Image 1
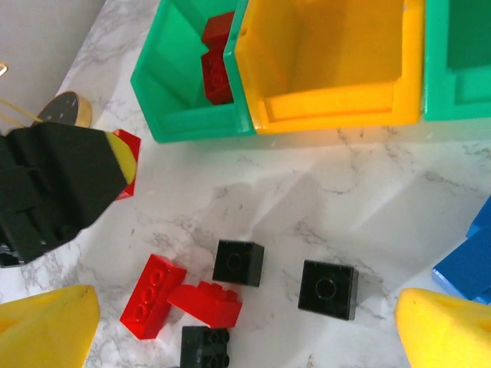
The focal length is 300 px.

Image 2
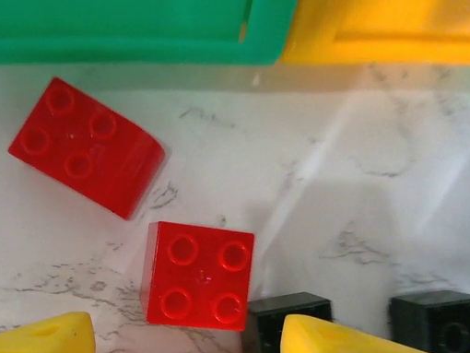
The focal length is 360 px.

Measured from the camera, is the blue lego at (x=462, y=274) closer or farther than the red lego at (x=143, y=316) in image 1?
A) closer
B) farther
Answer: A)
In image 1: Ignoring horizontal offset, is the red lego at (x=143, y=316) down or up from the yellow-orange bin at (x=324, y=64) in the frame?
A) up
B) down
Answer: B)
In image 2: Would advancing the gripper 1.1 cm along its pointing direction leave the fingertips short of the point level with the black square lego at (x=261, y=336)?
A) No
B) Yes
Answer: B)
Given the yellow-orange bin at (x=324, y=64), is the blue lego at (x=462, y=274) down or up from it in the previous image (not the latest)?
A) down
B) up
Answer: A)
